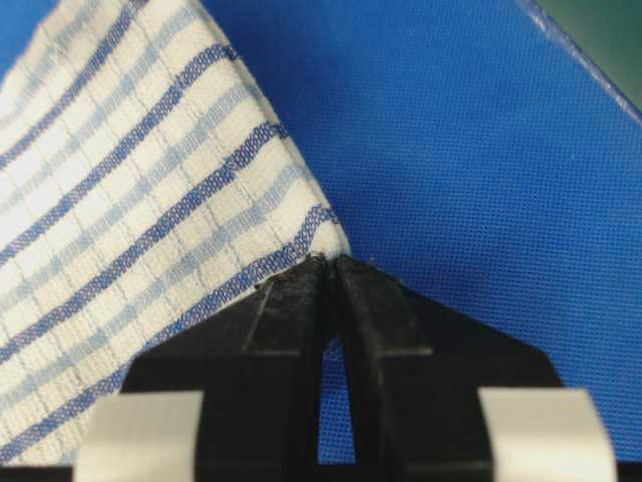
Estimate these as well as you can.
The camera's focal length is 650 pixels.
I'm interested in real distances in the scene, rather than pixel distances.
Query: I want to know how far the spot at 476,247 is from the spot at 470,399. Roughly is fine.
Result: Roughly 13 cm in a straight line.
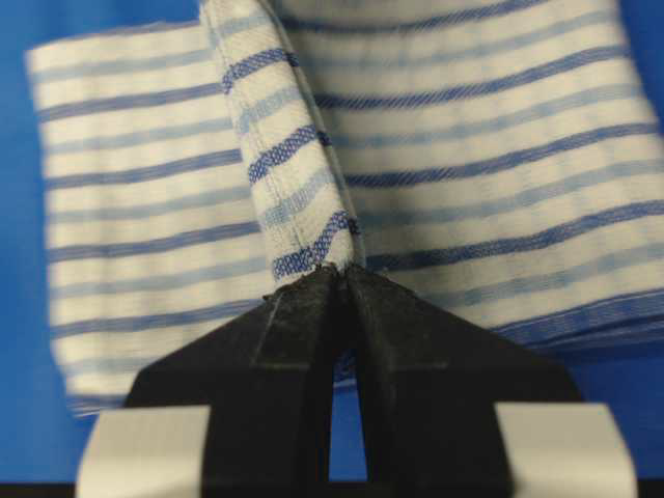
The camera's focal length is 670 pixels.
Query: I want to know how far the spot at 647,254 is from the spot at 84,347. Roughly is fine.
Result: Roughly 17 cm in a straight line.
